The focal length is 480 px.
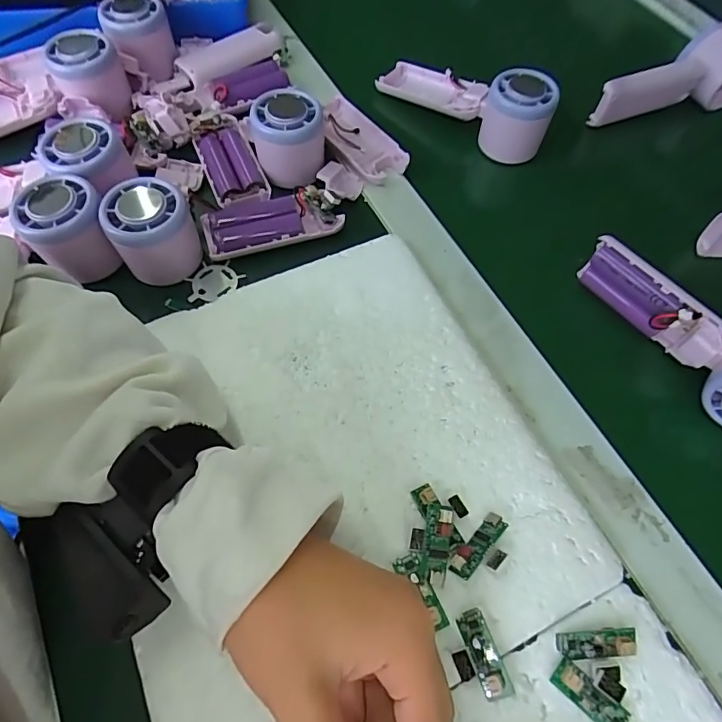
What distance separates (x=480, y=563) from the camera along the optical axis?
0.258m

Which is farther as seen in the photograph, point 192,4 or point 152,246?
point 192,4

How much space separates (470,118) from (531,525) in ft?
1.133

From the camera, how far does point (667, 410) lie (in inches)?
13.94

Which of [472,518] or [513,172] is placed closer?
[472,518]

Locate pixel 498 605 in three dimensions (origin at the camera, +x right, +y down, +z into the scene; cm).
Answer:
(7.3, 12.9, 25.6)

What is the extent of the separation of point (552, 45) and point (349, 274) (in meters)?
0.907

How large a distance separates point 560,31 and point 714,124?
59.2 centimetres

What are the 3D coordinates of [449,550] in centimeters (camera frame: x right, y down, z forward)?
(4.8, 10.2, 26.0)

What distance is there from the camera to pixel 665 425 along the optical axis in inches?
14.10

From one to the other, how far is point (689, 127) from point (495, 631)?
0.509 meters

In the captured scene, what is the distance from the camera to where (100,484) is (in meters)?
0.225

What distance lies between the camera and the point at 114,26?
1.336ft

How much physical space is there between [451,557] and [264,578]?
0.116 m

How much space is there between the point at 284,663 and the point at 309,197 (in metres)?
0.310

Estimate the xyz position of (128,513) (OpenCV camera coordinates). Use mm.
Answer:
(-110, 72, 227)

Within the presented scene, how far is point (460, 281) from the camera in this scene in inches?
13.93

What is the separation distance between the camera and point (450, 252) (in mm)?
364

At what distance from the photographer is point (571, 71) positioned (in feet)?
3.456

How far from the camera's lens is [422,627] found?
0.196 m

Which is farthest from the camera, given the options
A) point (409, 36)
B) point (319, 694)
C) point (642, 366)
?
point (409, 36)

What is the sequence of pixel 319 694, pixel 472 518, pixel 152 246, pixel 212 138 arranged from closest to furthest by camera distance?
pixel 319 694
pixel 472 518
pixel 152 246
pixel 212 138

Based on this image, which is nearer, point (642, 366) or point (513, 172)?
point (642, 366)
